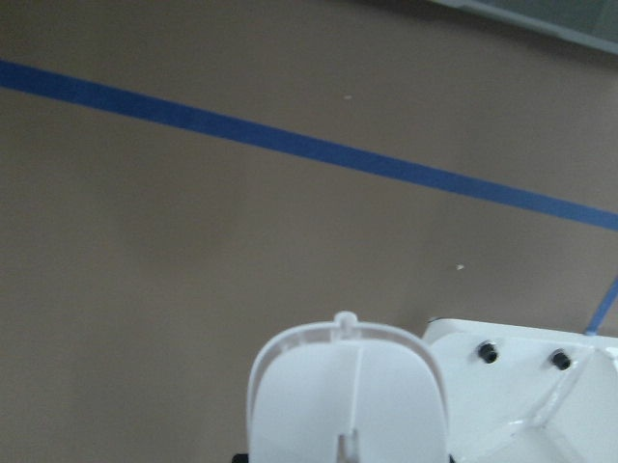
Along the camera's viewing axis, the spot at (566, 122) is 23.6cm out.
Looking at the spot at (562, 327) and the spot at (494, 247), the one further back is the spot at (562, 327).
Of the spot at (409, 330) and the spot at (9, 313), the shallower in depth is the spot at (9, 313).
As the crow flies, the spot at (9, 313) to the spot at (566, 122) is 29.9cm.
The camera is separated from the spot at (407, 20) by 19.7cm.
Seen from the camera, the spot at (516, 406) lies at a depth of 32.9cm.
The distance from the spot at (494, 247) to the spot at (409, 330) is 7.1cm.
